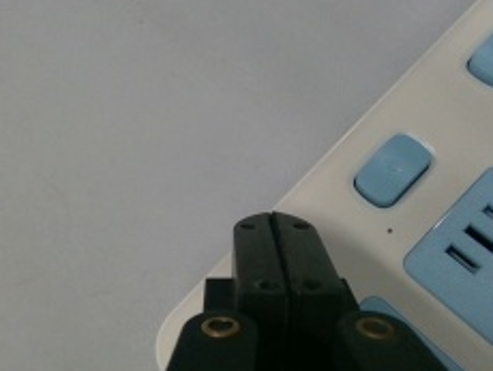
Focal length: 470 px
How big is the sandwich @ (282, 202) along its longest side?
I'd need a view that shows the sandwich, and this one doesn't.
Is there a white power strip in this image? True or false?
True
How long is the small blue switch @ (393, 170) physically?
Approx. 0.7 in
